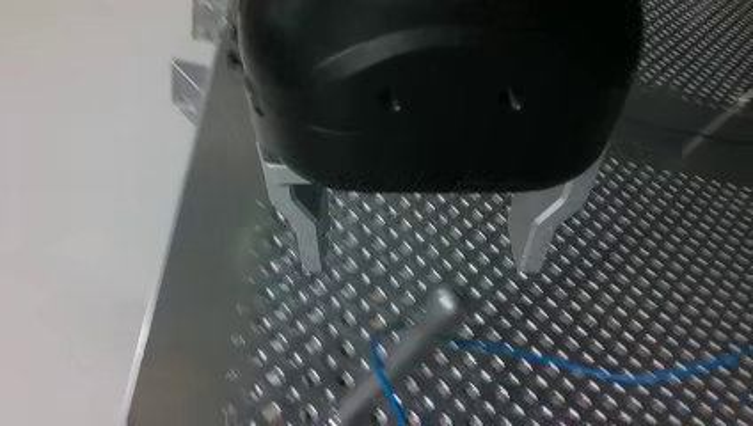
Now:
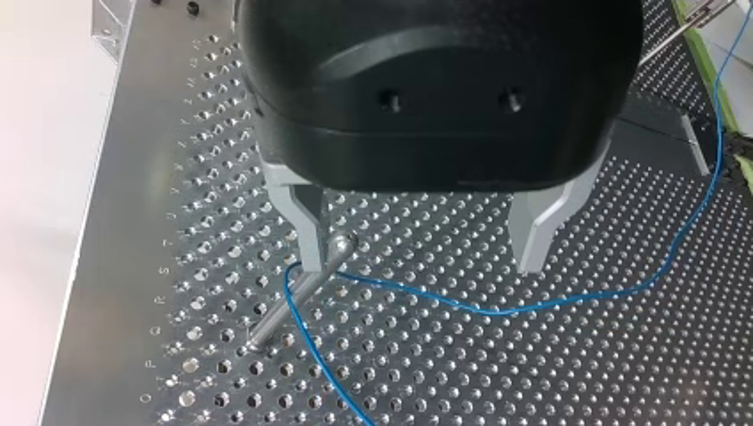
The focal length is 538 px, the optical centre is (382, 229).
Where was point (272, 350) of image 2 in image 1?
out of view
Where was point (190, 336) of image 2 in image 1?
[267, 415]
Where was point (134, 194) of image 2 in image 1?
[208, 257]
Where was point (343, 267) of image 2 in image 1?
[437, 329]
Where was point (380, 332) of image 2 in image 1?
[487, 408]
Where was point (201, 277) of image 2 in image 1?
[279, 346]
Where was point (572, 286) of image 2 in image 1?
[719, 345]
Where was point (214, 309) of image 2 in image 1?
[293, 383]
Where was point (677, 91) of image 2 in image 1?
out of view
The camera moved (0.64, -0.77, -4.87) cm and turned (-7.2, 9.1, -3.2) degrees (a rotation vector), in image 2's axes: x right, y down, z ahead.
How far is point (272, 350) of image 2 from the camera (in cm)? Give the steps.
In image 1: out of view, so can't triangulate
Depth by eye ≈ 35.9 cm
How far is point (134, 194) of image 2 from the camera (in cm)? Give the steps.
In image 1: (208, 257)
Lens distortion: small
Corrected for the turn = (208, 257) rotated by (7.2, -9.1, 3.2) degrees = (107, 176)
Shift in x = 107 - 134 = -27 px
Pixels from centre = 107 - 382 = -275 px
Depth = (focal length * move right - pixels from centre * move ahead) / shift = (538 * 0.64 - (-275) * (-4.87)) / (-27) = (344.32 - 1339.25) / (-27) = -994.93 / (-27) = 36.8 cm
